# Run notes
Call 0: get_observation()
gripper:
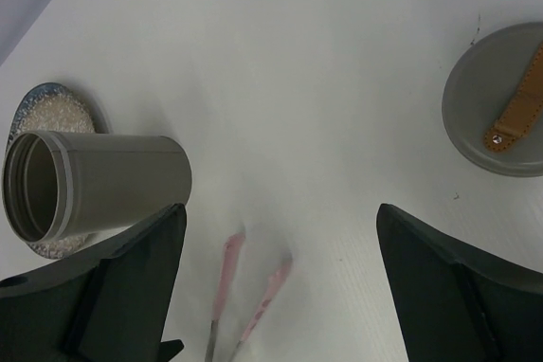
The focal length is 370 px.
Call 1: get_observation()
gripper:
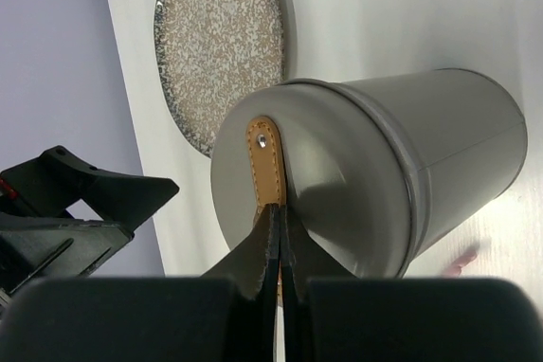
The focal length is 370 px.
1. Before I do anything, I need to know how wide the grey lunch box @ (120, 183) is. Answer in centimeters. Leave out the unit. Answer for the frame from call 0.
9.8
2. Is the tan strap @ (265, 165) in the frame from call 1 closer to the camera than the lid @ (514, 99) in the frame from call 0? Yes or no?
Yes
